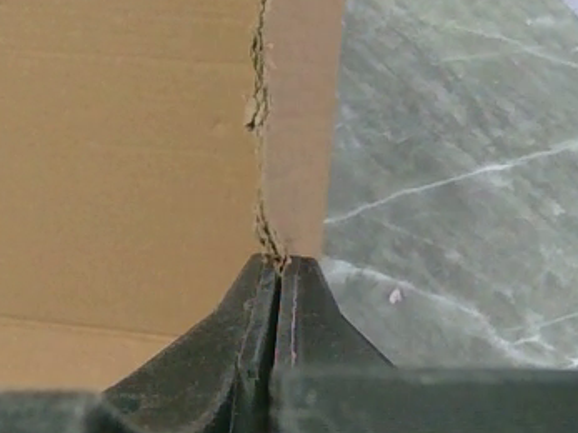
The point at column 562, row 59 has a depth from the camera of 19 in.
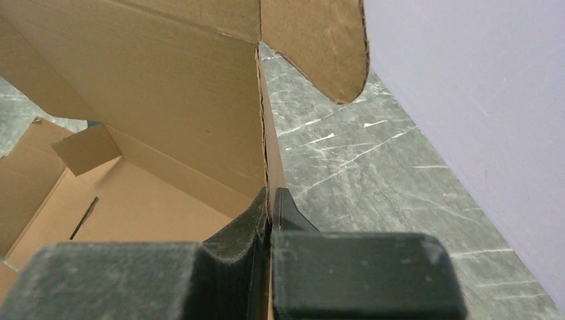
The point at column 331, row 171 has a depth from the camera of 19 in.
